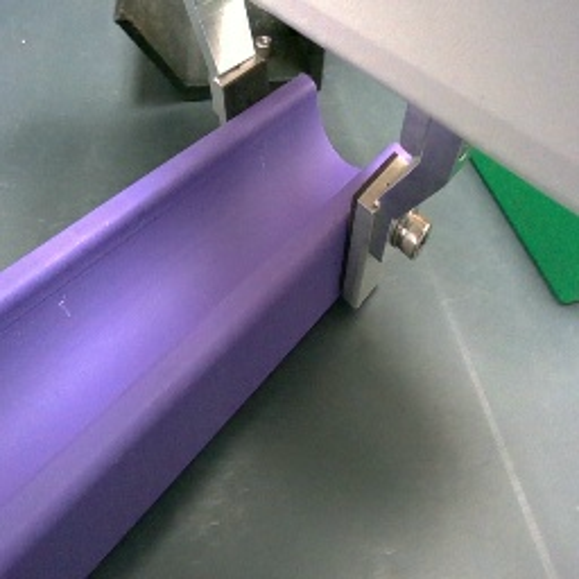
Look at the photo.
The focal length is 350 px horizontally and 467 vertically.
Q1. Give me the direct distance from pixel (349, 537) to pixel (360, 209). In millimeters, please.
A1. approx. 75 mm

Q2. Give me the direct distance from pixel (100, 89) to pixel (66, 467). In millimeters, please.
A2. approx. 174 mm

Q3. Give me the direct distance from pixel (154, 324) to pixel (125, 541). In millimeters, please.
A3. approx. 51 mm

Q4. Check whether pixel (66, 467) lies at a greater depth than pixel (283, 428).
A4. no

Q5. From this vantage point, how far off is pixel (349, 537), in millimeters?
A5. approx. 103 mm

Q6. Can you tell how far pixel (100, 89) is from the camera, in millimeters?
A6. approx. 199 mm

